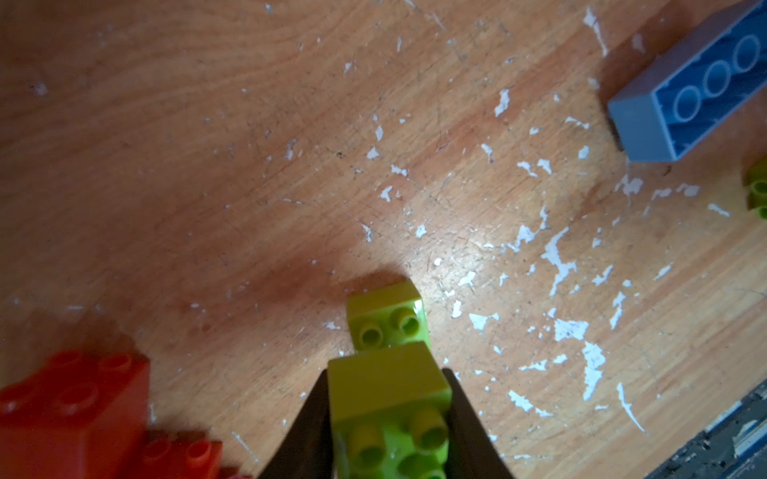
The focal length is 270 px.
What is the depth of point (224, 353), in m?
0.118
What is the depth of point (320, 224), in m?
0.114
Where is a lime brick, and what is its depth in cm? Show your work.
Location: (395, 428)
Opposite edges: (330, 415), (448, 409)
Apparent span = sqrt((448 - 330)^2 + (415 - 409)^2) = 118 px
Physical span: about 3.0 cm
Distance = focal length * physical span / apparent span = 270 * 3.0 / 118 = 6.9 cm
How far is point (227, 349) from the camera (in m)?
0.118
